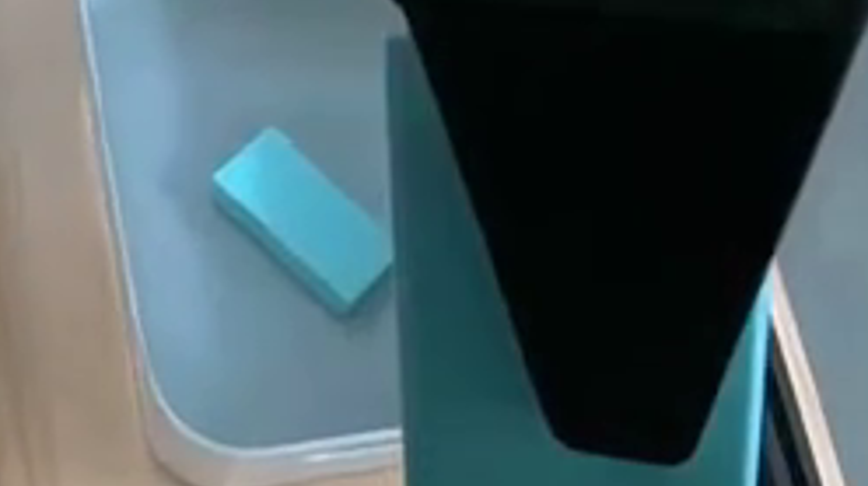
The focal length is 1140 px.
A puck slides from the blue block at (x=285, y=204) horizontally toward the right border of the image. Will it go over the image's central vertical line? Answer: yes
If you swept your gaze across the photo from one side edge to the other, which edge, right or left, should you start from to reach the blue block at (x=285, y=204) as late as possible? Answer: right
